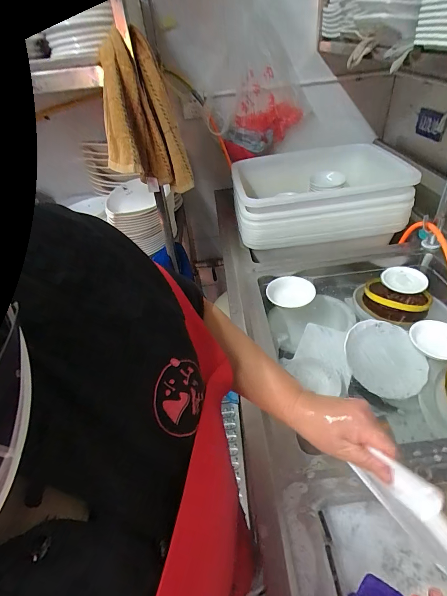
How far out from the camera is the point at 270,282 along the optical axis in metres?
0.90

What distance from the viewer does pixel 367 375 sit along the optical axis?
26.75 inches

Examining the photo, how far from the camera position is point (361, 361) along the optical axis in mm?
707

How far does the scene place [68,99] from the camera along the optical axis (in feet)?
3.26

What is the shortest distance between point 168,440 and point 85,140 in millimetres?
1110

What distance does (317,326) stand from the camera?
2.576 ft

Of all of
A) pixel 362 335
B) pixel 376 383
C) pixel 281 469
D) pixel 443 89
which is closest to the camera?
pixel 281 469

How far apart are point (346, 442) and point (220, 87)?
123.1cm

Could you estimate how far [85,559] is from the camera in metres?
0.17

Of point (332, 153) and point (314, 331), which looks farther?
point (332, 153)

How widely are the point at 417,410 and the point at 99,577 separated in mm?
679

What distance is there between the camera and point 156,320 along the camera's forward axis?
273mm

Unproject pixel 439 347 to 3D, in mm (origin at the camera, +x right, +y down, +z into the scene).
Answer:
(481, 111, 699)

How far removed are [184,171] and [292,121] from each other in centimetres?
58.0

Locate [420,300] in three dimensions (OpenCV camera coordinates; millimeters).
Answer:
(513, 8, 816)

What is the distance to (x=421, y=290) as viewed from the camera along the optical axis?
0.83 meters

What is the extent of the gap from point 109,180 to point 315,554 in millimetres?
1144

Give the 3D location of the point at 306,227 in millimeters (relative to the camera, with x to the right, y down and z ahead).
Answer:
(250, -213, 947)

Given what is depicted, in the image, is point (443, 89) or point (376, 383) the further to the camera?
point (443, 89)

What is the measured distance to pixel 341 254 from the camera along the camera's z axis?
926 millimetres

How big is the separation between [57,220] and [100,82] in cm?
65.0

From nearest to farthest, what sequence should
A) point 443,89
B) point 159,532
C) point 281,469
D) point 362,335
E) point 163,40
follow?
point 159,532 → point 281,469 → point 362,335 → point 443,89 → point 163,40

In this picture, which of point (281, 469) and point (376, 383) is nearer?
point (281, 469)
